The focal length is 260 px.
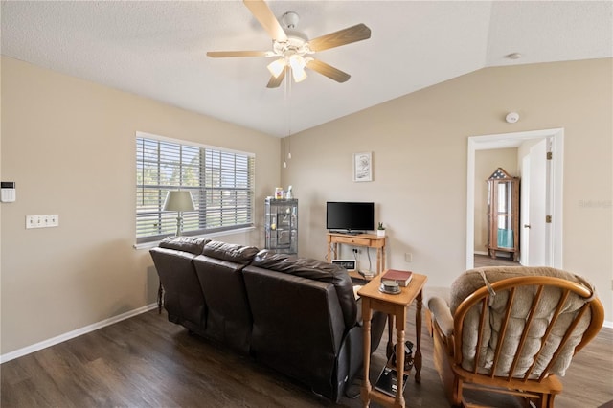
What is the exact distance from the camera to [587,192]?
291cm

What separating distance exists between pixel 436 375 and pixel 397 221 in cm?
232

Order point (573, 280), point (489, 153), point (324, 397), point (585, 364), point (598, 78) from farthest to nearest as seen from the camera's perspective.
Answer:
point (489, 153) → point (598, 78) → point (585, 364) → point (324, 397) → point (573, 280)

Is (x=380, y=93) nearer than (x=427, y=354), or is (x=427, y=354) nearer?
(x=427, y=354)

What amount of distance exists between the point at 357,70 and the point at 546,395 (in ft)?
10.4

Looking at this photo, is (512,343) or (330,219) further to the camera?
(330,219)

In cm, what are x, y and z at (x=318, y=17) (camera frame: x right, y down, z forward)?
(10, -152, 214)

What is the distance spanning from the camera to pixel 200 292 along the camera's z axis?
2.23m

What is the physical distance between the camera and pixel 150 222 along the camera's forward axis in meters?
3.22

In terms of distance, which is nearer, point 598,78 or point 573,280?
point 573,280

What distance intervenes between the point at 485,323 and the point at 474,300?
0.65ft

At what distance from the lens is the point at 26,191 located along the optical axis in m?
2.23

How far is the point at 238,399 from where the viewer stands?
5.77 feet

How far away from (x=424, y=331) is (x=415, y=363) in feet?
2.72

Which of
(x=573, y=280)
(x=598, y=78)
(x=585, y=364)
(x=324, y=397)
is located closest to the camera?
(x=573, y=280)

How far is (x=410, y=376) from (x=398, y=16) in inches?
116

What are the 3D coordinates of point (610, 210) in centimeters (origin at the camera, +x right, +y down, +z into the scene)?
(329, 7, 283)

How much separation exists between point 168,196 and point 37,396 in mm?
1859

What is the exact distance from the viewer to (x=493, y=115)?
3.34m

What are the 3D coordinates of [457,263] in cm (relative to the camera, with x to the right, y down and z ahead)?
(206, 82, 358)

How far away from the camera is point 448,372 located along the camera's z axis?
5.78 ft

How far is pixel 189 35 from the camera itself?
2.18 meters

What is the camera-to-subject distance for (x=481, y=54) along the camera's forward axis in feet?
9.86
